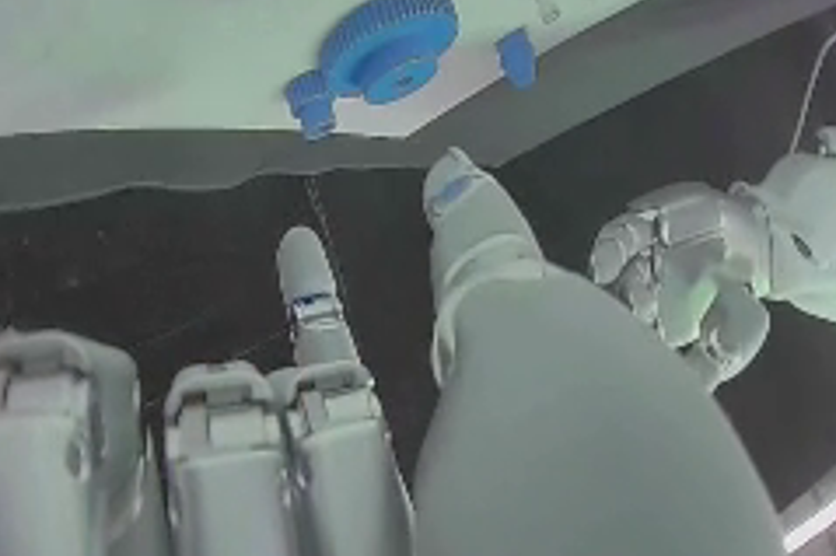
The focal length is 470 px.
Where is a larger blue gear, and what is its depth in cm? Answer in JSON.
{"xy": [390, 50], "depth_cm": 17.7}
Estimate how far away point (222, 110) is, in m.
0.192
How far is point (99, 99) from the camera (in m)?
0.134
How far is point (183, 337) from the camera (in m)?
0.718
